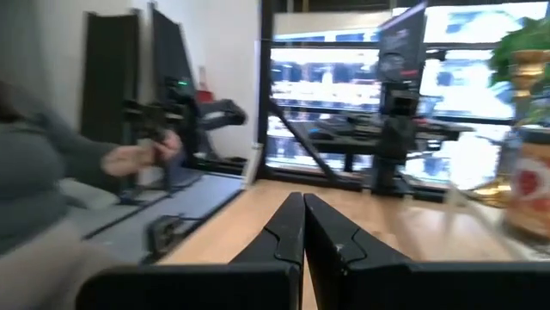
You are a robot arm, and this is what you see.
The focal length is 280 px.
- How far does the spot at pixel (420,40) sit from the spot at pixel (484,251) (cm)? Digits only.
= 94.1
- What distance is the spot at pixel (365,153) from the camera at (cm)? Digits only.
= 118.2
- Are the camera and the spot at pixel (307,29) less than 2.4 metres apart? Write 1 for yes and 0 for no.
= 0
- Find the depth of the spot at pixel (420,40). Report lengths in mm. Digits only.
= 1143
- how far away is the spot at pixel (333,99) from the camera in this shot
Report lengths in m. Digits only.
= 3.457
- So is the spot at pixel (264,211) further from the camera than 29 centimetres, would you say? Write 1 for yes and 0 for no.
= 1
